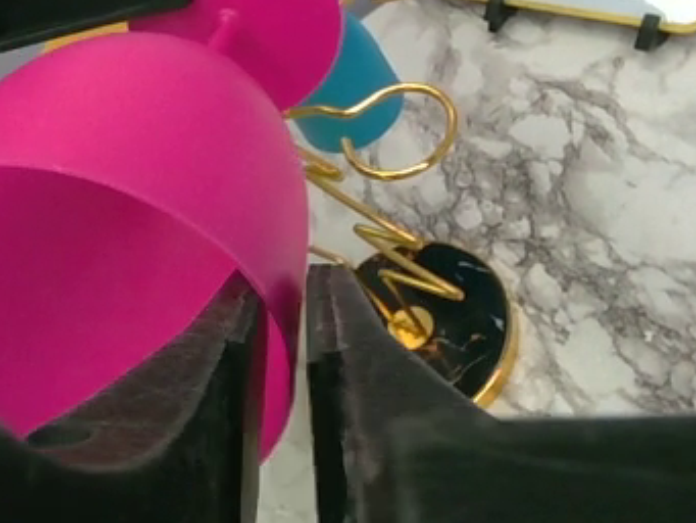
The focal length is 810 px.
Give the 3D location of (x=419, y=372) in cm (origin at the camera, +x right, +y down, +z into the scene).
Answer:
(0.8, 1.3, 9.4)

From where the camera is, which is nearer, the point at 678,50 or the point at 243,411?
the point at 243,411

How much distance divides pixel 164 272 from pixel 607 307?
1.511ft

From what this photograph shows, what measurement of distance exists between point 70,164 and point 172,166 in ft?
0.057

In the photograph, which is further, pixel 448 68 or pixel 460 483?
pixel 448 68

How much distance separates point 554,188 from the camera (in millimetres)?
649

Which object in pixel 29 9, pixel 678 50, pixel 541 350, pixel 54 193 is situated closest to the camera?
pixel 54 193

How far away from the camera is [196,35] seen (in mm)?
266

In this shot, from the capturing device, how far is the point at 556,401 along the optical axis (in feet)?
1.856

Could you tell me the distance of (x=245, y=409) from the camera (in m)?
0.083

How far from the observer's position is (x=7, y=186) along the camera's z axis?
0.546ft

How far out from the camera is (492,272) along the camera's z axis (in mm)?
613

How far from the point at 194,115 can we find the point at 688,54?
24.62 inches

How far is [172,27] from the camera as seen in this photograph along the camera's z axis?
0.869 feet

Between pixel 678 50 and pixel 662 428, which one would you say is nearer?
pixel 662 428

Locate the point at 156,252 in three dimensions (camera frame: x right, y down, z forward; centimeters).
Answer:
(-4.5, -0.2, 18.8)

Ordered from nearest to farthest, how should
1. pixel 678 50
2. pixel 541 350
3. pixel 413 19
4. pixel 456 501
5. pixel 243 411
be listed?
pixel 456 501
pixel 243 411
pixel 541 350
pixel 678 50
pixel 413 19

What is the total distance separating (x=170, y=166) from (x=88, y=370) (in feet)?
0.210

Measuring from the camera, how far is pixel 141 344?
0.581ft

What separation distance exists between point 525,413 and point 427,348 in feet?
0.268

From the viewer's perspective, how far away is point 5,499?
3.3 cm

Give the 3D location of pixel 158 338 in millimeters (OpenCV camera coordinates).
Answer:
(-42, 17, 178)

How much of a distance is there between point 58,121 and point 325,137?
444 mm
